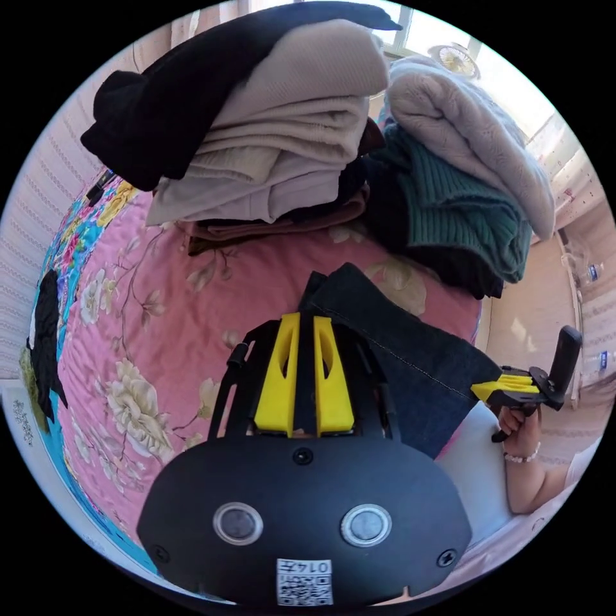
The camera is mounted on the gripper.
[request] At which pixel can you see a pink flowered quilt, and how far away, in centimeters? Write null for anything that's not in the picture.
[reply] <161, 321>, 25.4 centimetres
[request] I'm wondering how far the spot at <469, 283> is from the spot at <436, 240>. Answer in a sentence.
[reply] The real-world distance between the spot at <436, 240> and the spot at <469, 283> is approximately 13.0 centimetres.
